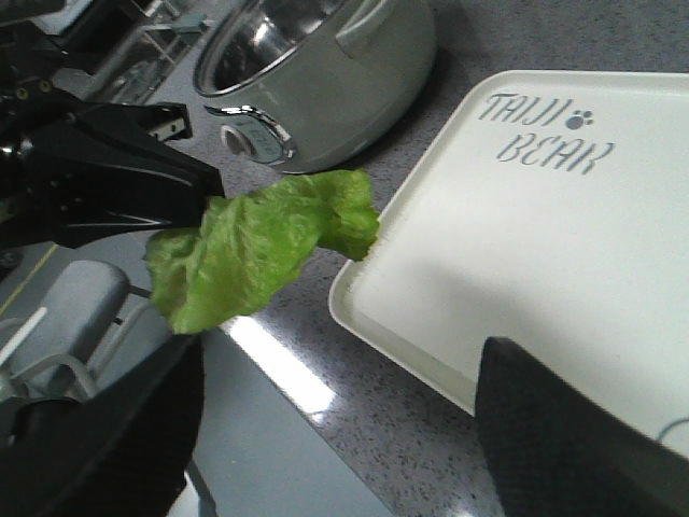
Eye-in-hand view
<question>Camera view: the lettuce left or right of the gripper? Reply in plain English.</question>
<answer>Hmm, left.</answer>
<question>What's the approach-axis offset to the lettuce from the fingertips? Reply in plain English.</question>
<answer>About 8.3cm.</answer>
